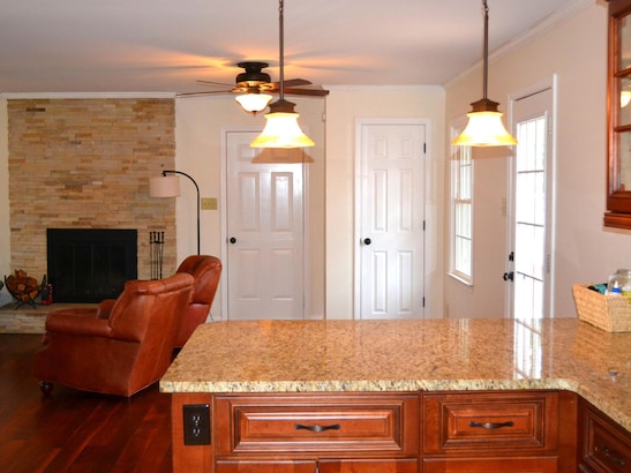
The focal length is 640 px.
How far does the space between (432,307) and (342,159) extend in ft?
5.74

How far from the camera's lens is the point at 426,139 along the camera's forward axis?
251 inches

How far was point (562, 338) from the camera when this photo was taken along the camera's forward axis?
2.48 m

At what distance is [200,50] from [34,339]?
357 centimetres

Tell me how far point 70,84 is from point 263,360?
508 centimetres

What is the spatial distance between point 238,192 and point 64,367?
2968 millimetres

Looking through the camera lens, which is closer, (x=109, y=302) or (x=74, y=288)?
(x=109, y=302)

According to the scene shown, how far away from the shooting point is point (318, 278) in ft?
23.2

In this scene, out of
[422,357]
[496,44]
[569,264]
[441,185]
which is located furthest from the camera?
[441,185]

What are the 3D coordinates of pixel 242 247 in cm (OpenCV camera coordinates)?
(-80, 12, 709)

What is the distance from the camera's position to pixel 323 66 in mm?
5309

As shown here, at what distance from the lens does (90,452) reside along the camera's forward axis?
369 centimetres

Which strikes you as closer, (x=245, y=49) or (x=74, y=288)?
(x=245, y=49)

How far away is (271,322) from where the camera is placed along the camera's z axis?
2.78 meters

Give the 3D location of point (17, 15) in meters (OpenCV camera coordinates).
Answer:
(-1.75, -1.30, 3.79)

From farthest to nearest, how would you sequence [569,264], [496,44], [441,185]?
[441,185] → [496,44] → [569,264]

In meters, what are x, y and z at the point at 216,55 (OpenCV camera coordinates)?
(-0.75, -1.37, 4.88)

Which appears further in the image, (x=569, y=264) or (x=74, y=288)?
(x=74, y=288)

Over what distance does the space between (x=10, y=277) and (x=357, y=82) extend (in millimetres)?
4117

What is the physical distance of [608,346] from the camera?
2.37m

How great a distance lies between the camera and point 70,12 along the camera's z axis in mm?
3701

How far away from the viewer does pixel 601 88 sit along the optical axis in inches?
125

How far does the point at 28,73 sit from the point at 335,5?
342cm
